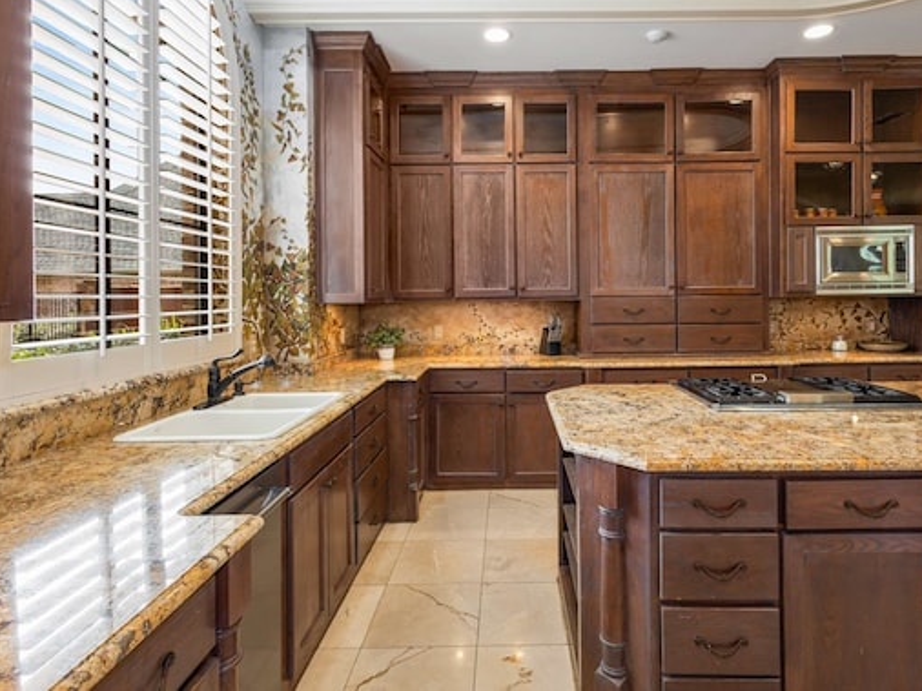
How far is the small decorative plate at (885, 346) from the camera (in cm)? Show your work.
Opposite edges: (856, 345), (909, 347)
Real size: about 39.7 cm
Size in the image = sqrt((909 - 856)^2 + (347 - 345)^2) = 53 px
Focal length: about 540 px
Distance = focal length * real size / size in the image = 540 * 39.7 / 53 = 404.5 cm
